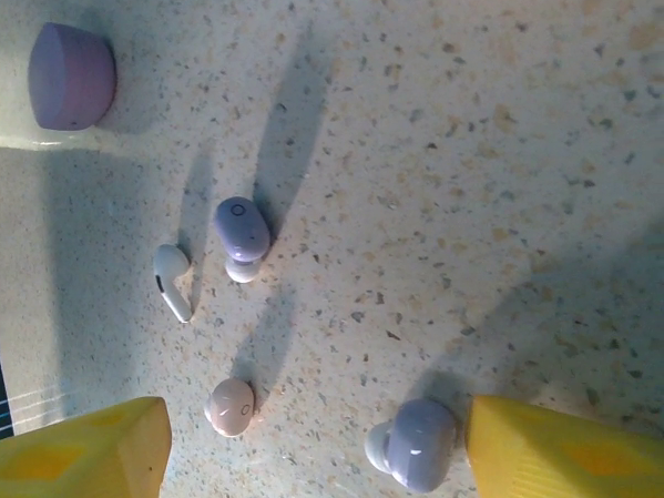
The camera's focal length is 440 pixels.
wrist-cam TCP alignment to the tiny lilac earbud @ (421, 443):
right: 2 cm, then down: 1 cm
